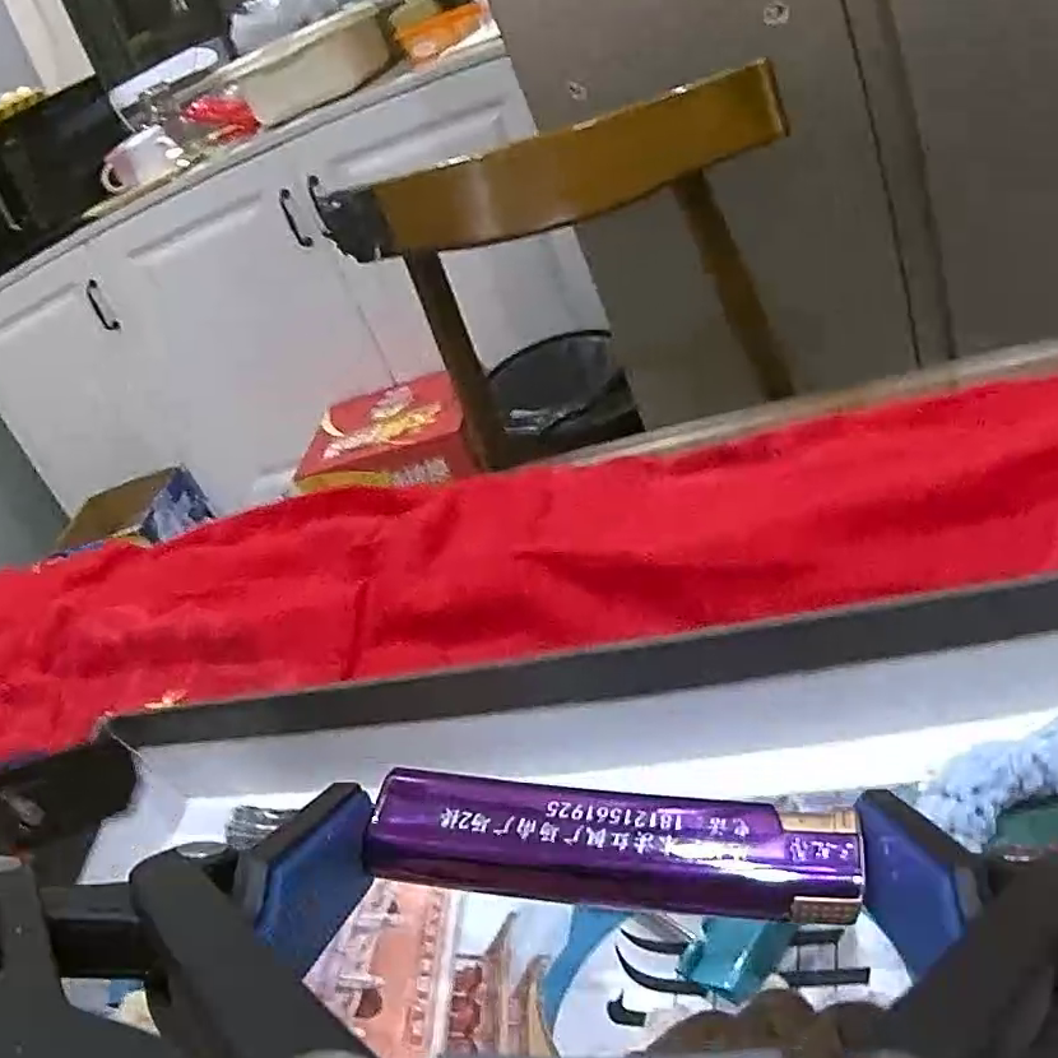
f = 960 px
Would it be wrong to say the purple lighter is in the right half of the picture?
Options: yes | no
no
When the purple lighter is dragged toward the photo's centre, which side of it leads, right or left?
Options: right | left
left
